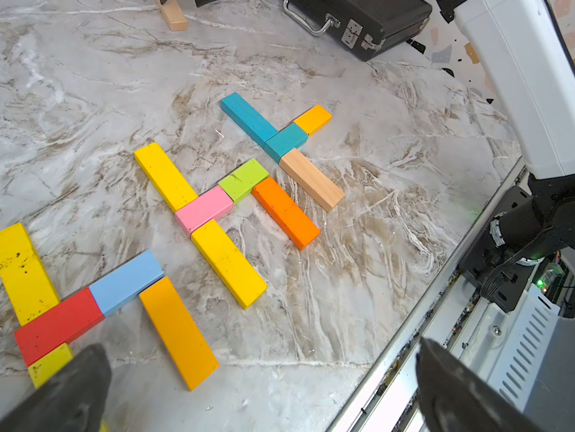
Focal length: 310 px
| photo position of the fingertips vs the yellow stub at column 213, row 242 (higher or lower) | Lower. |
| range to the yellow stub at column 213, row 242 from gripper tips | 23.4 cm. |
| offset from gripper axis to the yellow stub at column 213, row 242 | 5.0 cm to the left and 11.1 cm down. |
